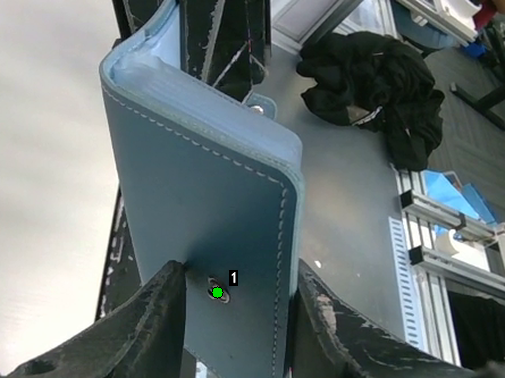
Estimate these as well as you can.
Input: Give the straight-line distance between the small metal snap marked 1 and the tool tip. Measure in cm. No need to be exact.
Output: 1cm.
